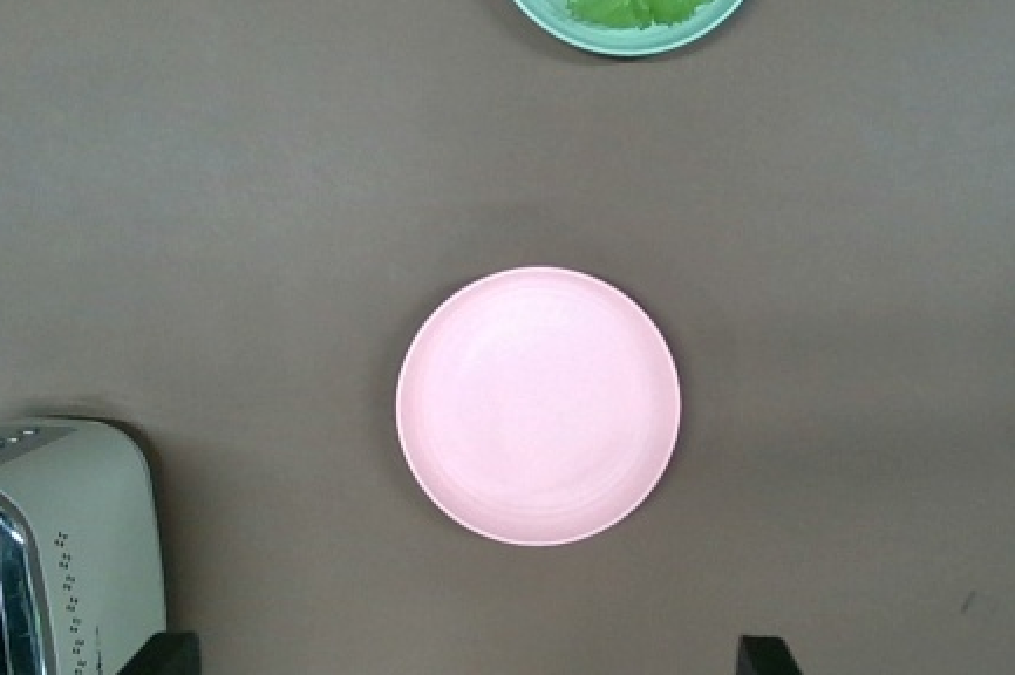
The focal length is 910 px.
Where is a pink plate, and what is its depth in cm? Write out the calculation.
Pixel: (535, 383)
Endpoints: (397, 406), (678, 406)
Span in the image = 678 − 397 = 281 px
Actual span ≈ 19.7 cm
Distance from the camera = focal length × actual span ÷ span in the image = 910 × 19.7 ÷ 281 = 63.8 cm
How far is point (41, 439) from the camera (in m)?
0.592
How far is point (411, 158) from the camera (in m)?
0.637
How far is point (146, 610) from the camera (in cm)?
63.7
